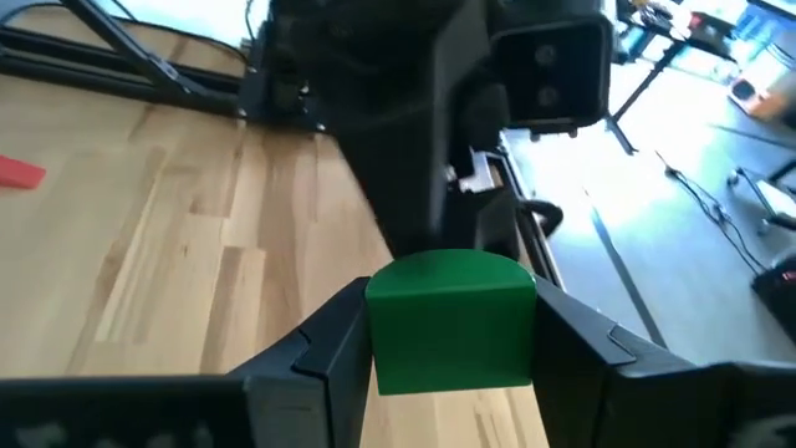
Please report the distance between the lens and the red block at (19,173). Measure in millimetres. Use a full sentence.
Looking through the camera, the red block at (19,173) is about 409 mm away.

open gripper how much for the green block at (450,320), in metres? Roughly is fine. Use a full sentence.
The real-world width of the green block at (450,320) is close to 0.04 m.

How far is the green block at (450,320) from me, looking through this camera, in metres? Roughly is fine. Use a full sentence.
The distance between the lens and the green block at (450,320) is 0.09 m.

